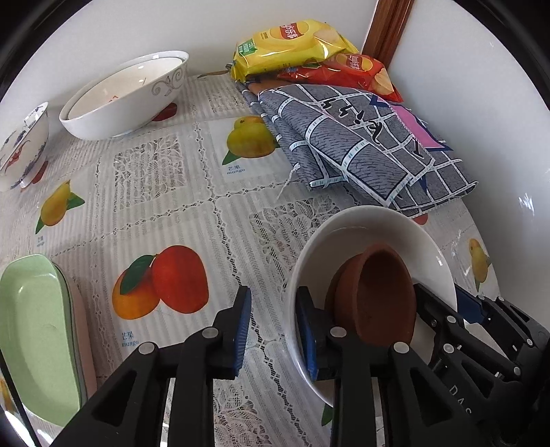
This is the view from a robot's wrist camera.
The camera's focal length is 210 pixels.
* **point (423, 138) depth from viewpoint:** 214 mm.
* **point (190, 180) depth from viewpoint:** 182 mm.
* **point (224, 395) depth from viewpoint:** 115 mm.
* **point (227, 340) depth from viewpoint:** 75 mm.
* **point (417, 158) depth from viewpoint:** 199 mm.
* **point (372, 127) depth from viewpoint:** 205 mm.
